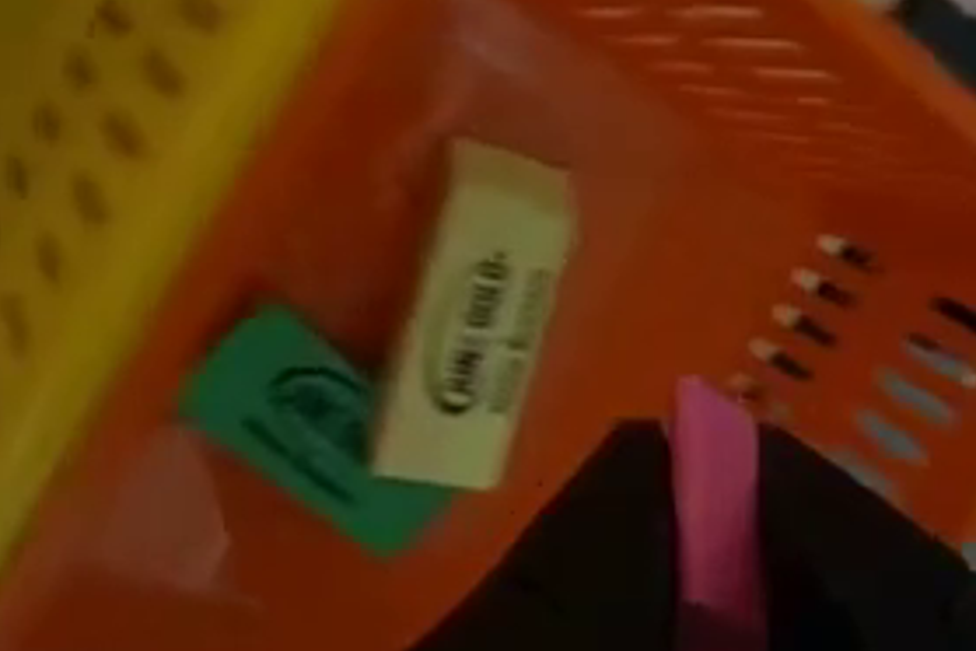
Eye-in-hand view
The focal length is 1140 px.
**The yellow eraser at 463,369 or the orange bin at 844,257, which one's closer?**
Closer: the yellow eraser

